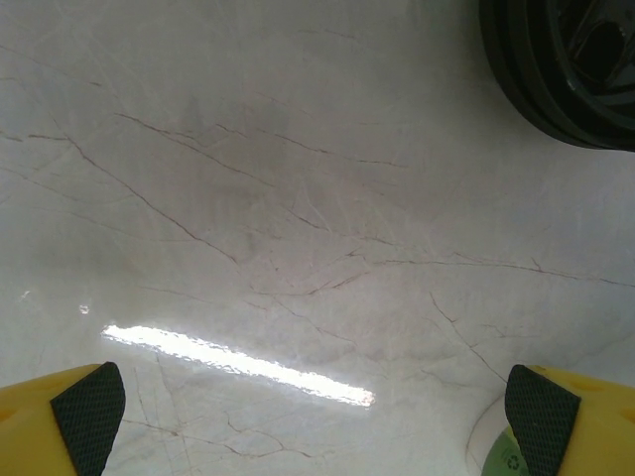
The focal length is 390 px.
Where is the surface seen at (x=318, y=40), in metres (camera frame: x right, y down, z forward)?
(0.002, -0.059, 0.115)

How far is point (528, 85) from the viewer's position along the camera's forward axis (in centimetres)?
10.3

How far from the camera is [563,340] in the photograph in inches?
6.27

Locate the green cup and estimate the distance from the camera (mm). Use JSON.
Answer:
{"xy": [508, 457], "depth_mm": 145}

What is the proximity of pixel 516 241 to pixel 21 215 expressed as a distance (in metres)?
0.164

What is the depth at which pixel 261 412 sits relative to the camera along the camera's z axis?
0.142 meters

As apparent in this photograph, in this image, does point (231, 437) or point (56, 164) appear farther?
point (231, 437)

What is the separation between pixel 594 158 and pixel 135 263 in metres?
0.165

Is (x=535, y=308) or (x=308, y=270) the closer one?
(x=308, y=270)

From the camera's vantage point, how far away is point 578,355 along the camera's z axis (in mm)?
163

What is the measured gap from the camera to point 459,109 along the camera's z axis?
0.128 meters

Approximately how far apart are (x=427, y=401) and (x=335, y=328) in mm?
52

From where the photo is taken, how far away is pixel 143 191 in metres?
0.117

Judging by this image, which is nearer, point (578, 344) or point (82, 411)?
point (82, 411)

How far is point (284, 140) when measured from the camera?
0.121 meters

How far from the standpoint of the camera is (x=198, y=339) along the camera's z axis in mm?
131

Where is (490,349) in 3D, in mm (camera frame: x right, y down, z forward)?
(71, 44, 154)

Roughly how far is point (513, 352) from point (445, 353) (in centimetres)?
3.0
